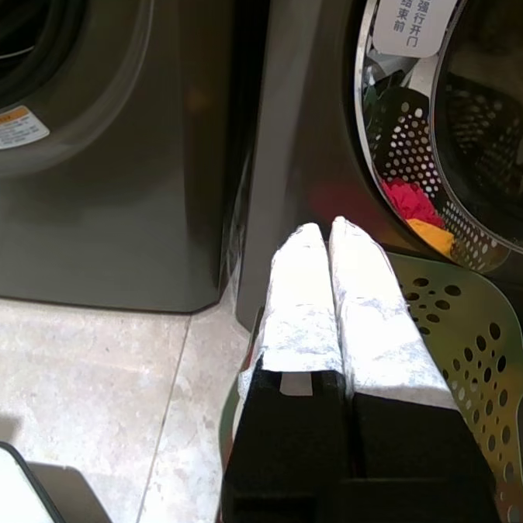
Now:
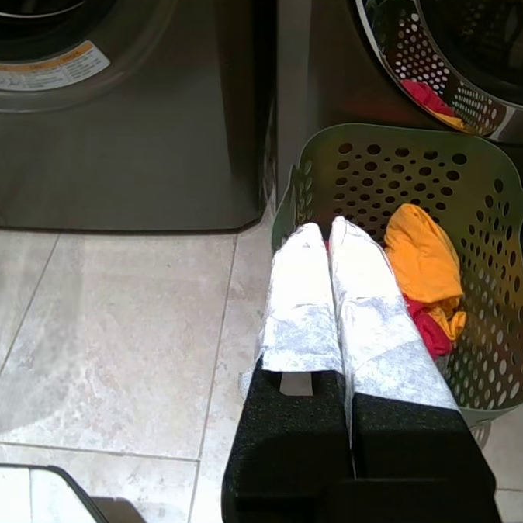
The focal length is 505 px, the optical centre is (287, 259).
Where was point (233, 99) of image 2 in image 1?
[198, 189]
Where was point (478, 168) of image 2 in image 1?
[472, 305]
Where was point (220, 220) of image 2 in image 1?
[172, 301]
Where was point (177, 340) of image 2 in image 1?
[105, 447]
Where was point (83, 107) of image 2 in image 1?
[13, 179]
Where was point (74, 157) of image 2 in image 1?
[0, 227]
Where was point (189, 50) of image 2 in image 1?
[148, 135]
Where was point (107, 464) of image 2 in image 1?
out of view
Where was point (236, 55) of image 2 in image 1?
[205, 145]
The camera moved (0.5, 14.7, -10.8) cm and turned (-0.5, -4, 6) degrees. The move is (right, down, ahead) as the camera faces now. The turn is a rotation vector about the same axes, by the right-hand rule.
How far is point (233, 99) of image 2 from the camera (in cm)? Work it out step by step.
Match in image 1: (198, 189)
Lens distortion: small
With the camera's turn undone = (198, 189) rotated by (0.5, 4, -6) degrees = (227, 193)
Disparity in y = 193 - 99 = 94 px
Pixels from centre = 193 - 259 = -66 px
Depth = (focal length * move down - pixels from centre * move ahead) / disparity = (505 * 14.7 - (-66) * (-10.8)) / 94 = (7423.5 - 712.8) / 94 = 6710.7 / 94 = 71.4 cm
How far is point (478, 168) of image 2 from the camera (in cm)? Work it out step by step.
Match in image 1: (472, 305)
Lens distortion: small
With the camera's turn undone = (472, 305) rotated by (0.5, 4, -6) degrees = (517, 280)
Disparity in y = 280 - 168 = 112 px
Pixels from centre = 280 - 259 = 21 px
Depth = (focal length * move down - pixels from centre * move ahead) / disparity = (505 * 14.7 - 21 * (-10.8)) / 112 = (7423.5 - (-226.8)) / 112 = 7650.3 / 112 = 68.3 cm
